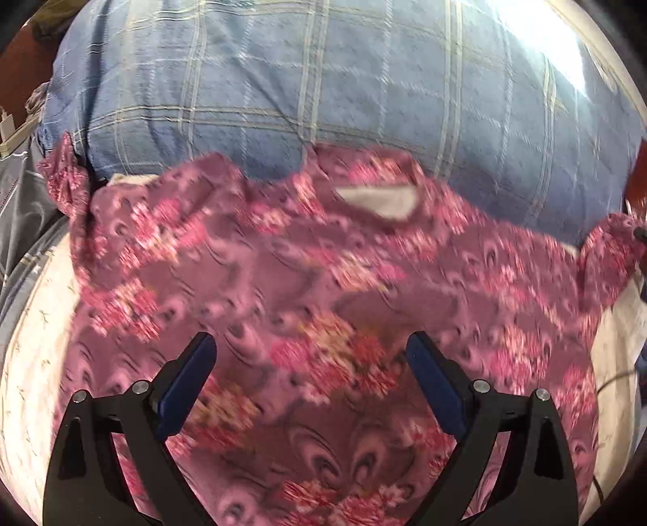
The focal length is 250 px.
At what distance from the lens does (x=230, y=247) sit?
0.554 feet

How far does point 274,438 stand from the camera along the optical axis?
0.099 m

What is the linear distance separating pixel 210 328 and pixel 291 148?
0.199m

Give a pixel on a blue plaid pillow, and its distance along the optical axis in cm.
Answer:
(307, 81), 19.9 cm

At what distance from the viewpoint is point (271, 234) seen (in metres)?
0.182

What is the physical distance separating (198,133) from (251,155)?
0.240 ft

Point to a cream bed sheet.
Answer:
(37, 356)

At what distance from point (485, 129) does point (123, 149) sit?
456 millimetres

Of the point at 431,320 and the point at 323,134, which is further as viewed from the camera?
the point at 323,134

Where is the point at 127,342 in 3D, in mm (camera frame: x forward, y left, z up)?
(117, 116, -48)

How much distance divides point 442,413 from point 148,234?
0.702ft

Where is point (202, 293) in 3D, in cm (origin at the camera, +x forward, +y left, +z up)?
(14.7, 7.1, -1.8)

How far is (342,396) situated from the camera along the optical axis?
0.380 feet

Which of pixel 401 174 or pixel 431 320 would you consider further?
pixel 401 174

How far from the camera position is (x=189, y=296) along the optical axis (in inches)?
5.71

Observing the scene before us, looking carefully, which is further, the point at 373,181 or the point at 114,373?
the point at 373,181

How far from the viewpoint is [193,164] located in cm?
20.0

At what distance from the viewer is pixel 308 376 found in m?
0.121

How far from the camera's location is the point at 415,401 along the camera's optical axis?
113 millimetres
